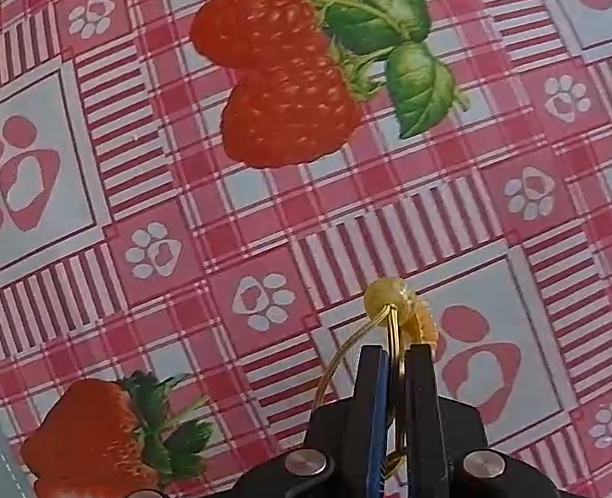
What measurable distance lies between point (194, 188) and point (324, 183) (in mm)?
44

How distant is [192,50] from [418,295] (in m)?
0.116

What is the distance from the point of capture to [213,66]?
17.2 cm

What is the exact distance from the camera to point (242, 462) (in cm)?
16.6

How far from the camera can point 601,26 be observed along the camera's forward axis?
168mm

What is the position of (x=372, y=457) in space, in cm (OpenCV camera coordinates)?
(1.0, 3.6, 8.3)

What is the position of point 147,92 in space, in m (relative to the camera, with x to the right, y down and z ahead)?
(-0.057, -0.054, 0.173)

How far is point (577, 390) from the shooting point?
0.538 ft

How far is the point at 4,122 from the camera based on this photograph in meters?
0.174

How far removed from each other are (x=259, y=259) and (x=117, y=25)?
10.3 cm

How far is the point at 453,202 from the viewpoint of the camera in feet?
0.550

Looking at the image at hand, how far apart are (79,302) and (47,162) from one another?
5.1 cm

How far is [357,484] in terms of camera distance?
0.077m

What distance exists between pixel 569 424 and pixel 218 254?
13.7cm

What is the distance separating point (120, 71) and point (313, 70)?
0.071 meters

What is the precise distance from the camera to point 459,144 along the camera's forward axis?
6.63 inches

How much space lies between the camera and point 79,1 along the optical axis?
0.175 meters

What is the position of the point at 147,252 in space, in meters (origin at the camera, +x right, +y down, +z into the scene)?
(-0.054, 0.002, 0.170)
